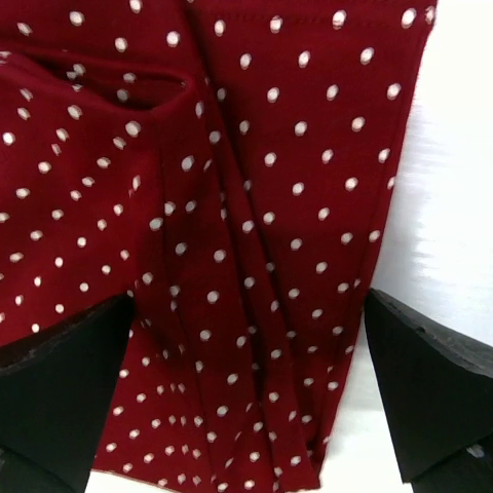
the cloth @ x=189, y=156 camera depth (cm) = 12.2
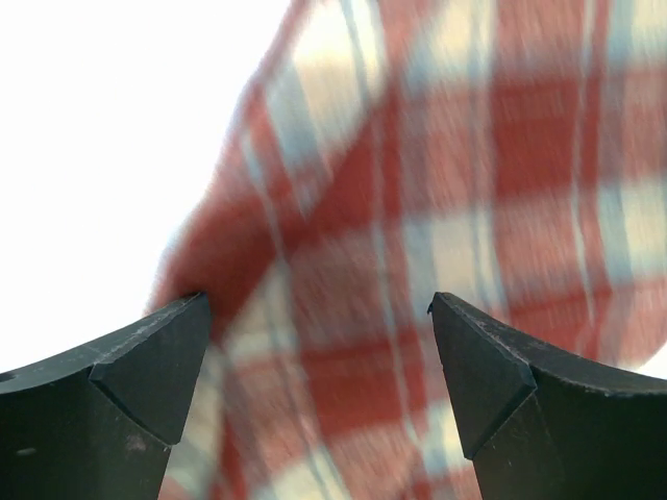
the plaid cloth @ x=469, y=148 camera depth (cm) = 16.3
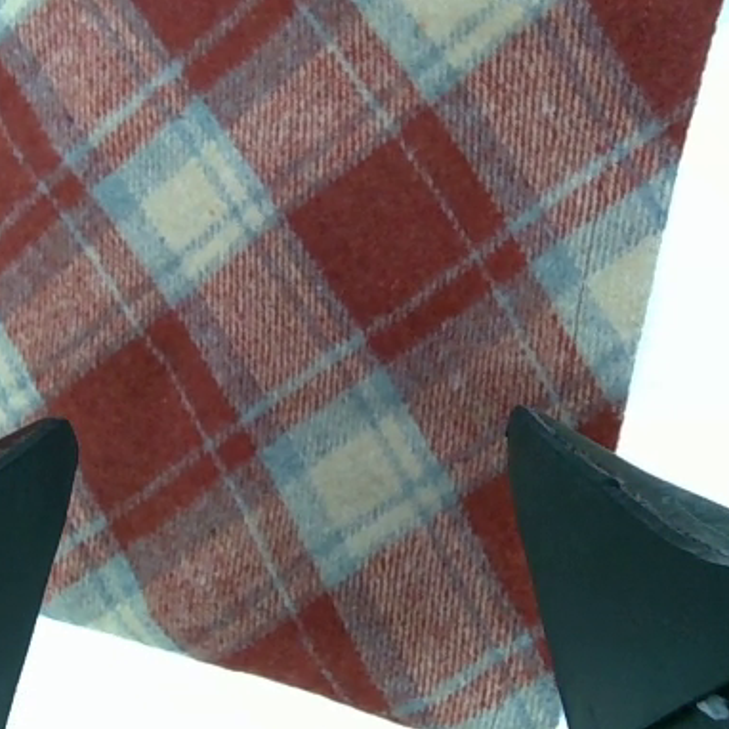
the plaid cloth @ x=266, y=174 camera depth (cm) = 20.3
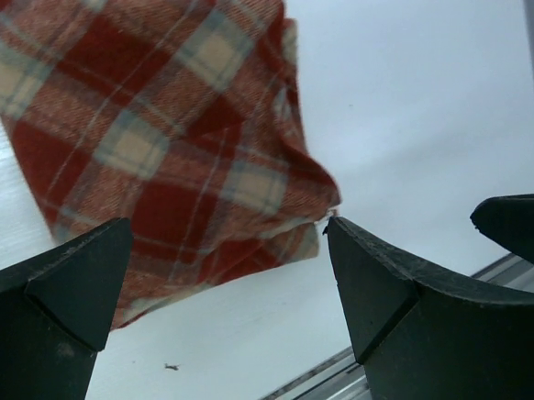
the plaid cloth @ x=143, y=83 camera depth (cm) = 24.5
